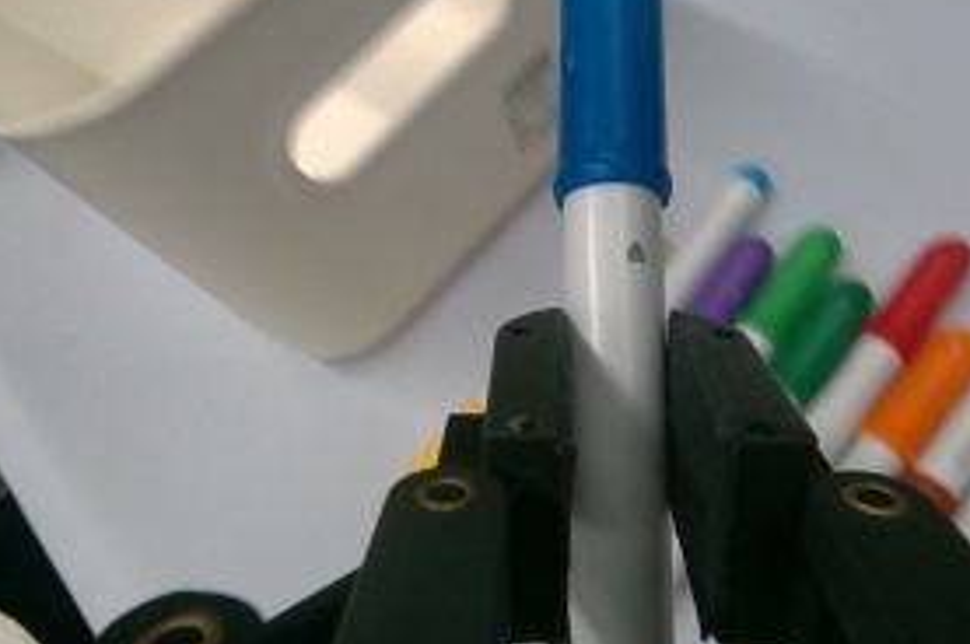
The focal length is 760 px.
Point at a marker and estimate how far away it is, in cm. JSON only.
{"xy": [614, 183], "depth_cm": 10.4}
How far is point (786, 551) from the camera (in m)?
0.073
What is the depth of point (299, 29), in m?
0.177
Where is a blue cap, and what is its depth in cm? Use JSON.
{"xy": [614, 134], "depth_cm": 10.7}
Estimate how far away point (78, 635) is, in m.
0.373
